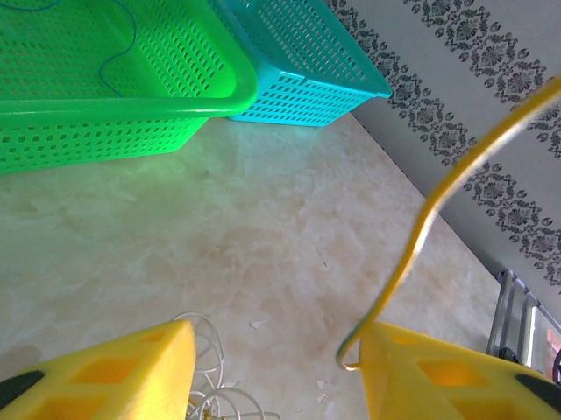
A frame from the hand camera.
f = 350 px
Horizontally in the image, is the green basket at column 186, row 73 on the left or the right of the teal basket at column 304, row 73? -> left
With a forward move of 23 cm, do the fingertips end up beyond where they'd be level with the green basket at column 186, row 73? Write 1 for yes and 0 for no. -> 0
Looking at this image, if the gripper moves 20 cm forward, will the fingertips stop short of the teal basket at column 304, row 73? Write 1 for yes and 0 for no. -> 1
